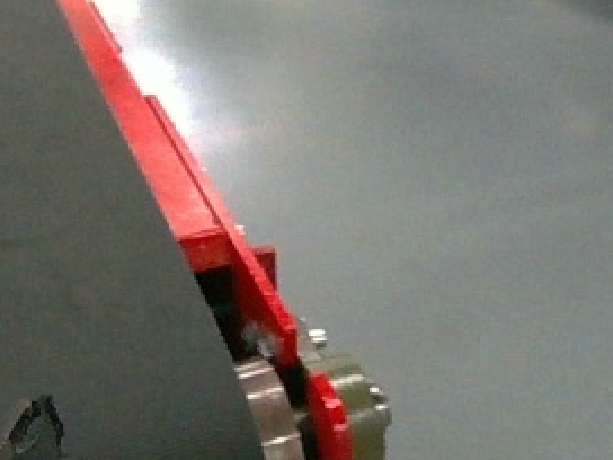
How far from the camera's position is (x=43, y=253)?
530 mm

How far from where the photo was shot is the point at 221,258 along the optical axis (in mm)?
546

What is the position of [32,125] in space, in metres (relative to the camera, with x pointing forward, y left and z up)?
(0.688, 0.206, 0.079)

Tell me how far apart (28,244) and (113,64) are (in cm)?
29.4

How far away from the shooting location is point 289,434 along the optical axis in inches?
17.00

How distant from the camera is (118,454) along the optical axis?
0.40 m

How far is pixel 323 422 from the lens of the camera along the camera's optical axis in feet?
1.41

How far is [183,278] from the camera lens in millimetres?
506

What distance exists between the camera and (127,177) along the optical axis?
2.001 feet

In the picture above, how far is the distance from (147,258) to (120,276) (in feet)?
0.07

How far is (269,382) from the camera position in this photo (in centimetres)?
44.6

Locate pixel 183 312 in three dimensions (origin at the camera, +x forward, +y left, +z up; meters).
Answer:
(0.480, 0.064, -0.043)

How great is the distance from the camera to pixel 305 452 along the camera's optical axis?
450 mm

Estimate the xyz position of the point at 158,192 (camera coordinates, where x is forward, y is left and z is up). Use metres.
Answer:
(0.593, 0.096, 0.024)
